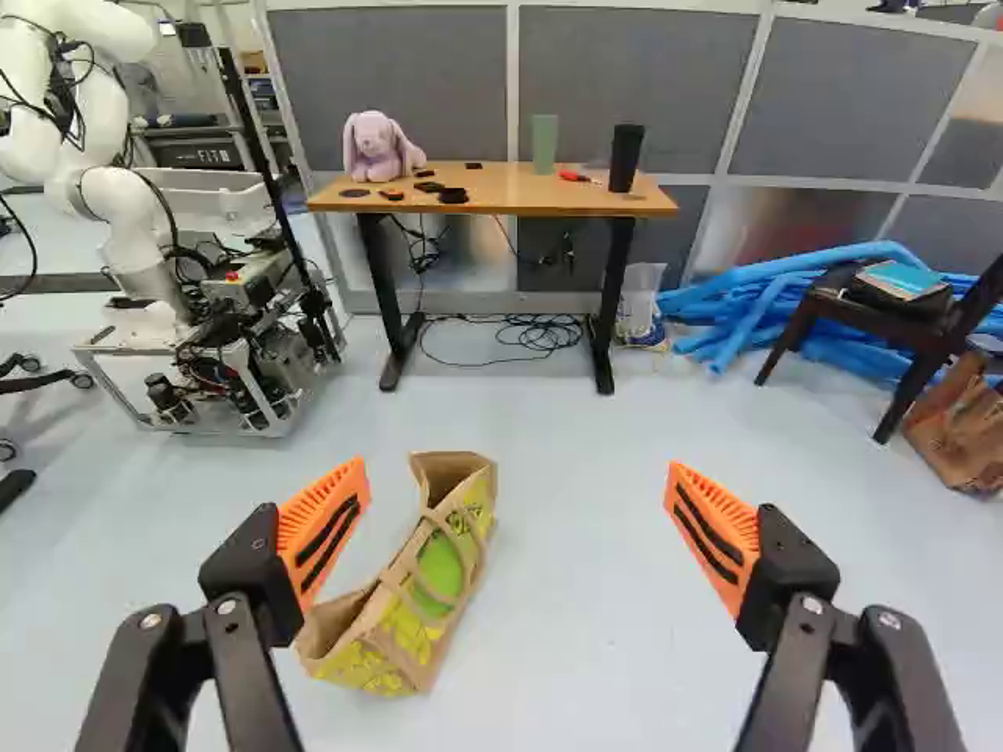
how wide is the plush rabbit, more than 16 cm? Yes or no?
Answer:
yes
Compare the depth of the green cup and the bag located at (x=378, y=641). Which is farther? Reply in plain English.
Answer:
Of the green cup and the bag located at (x=378, y=641), the camera is farther from the green cup.
